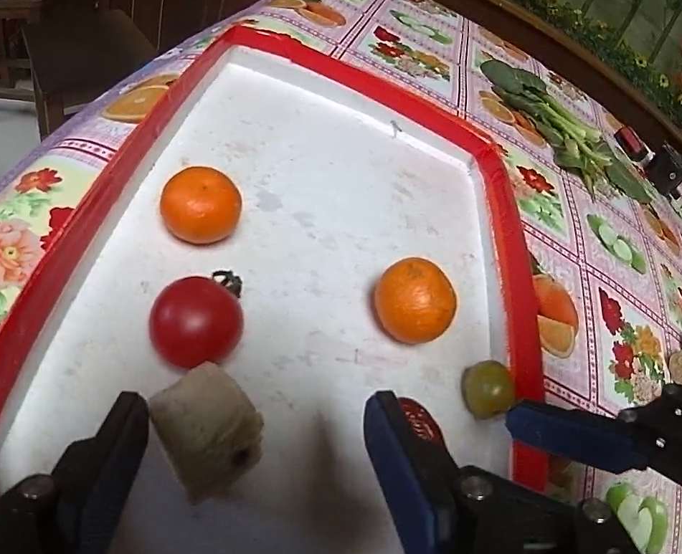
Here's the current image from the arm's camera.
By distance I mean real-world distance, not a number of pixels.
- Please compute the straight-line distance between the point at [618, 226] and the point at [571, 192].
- They're about 2.6 in apart.
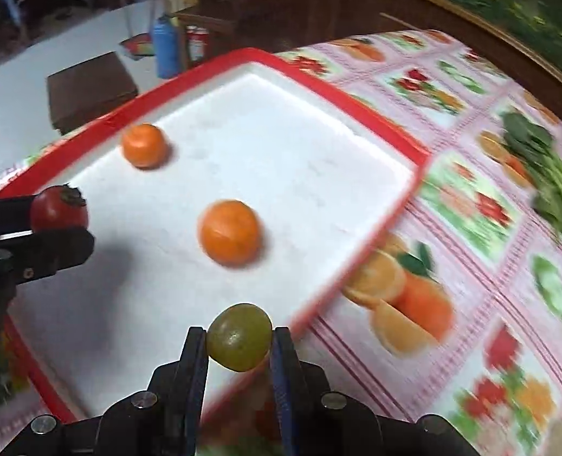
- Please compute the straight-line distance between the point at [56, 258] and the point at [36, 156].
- They're about 7.3 in apart.
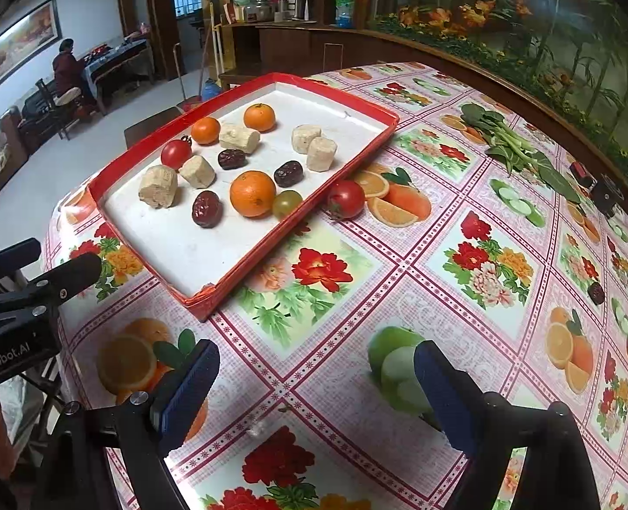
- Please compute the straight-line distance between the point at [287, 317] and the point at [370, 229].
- They're about 3.8 in apart.
